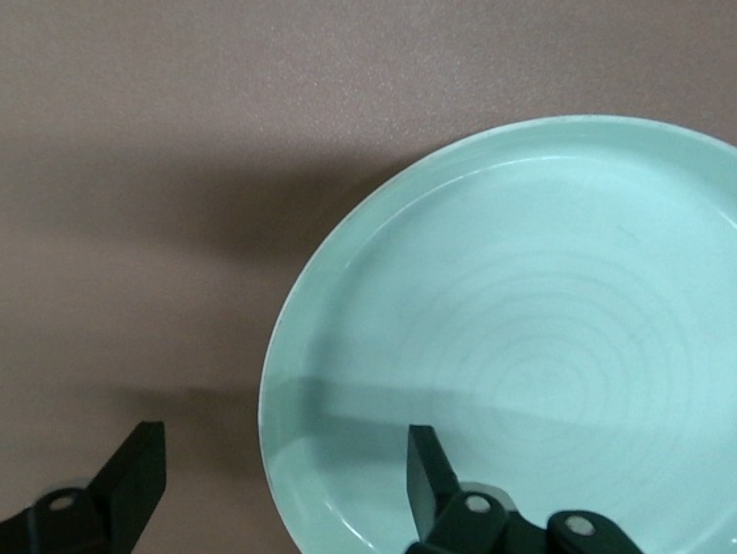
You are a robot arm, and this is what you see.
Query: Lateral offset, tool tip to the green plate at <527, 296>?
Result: right: 7.7 centimetres
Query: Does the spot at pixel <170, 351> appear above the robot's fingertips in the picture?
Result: yes
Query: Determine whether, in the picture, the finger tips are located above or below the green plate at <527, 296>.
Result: below
